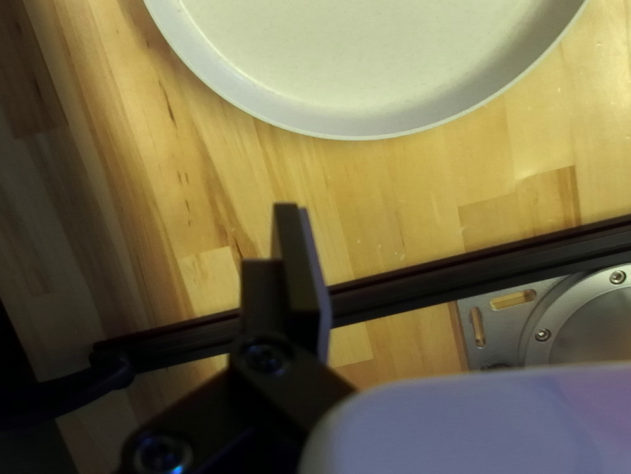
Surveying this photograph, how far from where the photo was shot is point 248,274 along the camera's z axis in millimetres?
130

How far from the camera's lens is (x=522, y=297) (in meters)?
0.448

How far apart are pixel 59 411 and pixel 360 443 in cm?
39.6

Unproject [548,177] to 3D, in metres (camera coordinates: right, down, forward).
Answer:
(0.135, -0.035, 0.421)

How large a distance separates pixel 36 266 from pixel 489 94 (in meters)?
0.286

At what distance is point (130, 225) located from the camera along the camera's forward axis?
1.328 ft

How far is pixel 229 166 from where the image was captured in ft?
1.306

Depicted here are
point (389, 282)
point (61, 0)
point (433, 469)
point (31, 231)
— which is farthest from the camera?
point (389, 282)

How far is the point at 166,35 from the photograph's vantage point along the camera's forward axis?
0.345 metres

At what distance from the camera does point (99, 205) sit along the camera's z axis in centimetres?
39.8

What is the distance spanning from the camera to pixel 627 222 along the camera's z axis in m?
0.435

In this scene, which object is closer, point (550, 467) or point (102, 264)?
point (550, 467)

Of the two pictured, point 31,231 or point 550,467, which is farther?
point 31,231

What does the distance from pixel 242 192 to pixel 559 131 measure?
186 millimetres

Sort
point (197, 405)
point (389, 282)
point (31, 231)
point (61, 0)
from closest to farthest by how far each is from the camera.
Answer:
1. point (197, 405)
2. point (61, 0)
3. point (31, 231)
4. point (389, 282)

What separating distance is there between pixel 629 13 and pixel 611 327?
0.172 m

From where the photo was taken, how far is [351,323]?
44.5 cm

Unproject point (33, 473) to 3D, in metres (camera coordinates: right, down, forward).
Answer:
(-0.212, 0.178, 0.484)

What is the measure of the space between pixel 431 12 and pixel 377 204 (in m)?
0.112

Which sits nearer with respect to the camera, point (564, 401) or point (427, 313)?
point (564, 401)

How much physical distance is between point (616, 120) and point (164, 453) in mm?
385

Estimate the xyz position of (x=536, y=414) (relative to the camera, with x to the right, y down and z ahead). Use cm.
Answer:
(2.4, 1.9, 7.7)

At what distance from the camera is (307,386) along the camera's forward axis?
0.321 ft
